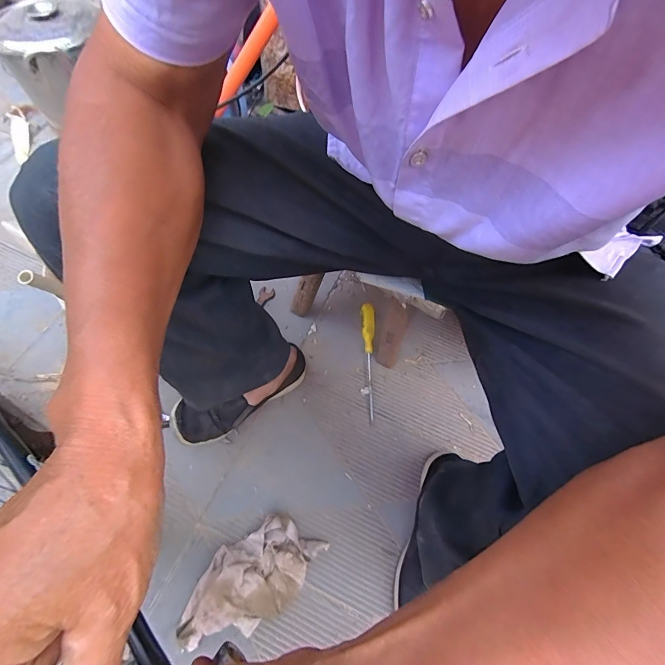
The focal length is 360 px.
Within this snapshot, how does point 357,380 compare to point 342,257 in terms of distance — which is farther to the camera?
point 357,380

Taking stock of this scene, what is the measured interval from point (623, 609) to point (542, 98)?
22.0 centimetres

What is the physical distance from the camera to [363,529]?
59.4cm

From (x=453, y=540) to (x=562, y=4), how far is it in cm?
39.8

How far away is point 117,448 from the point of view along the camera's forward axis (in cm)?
16.3

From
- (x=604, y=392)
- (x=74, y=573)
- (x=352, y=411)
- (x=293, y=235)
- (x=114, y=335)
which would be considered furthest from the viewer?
(x=352, y=411)

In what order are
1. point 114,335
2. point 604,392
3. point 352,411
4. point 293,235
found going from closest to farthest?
point 114,335 → point 604,392 → point 293,235 → point 352,411

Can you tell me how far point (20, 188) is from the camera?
0.27 meters

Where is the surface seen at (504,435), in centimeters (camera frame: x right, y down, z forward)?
(14.9, 8.9, 30.7)

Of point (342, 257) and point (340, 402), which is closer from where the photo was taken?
point (342, 257)

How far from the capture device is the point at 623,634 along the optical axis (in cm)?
11.7

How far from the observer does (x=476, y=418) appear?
2.231ft

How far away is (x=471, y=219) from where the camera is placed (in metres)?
0.25

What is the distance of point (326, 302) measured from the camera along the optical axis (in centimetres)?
78.2

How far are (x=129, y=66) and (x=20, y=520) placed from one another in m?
0.24

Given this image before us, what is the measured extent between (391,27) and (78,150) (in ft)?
0.60

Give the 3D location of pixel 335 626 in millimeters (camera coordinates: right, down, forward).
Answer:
(4, 432, 522)

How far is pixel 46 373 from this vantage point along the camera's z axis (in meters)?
0.69

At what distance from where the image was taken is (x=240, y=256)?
34.6cm

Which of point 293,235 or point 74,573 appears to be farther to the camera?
point 293,235

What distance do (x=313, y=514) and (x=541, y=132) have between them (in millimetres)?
596

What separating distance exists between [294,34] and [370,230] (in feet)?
0.57

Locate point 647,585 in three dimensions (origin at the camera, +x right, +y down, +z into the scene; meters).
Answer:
(0.106, 0.085, 0.119)
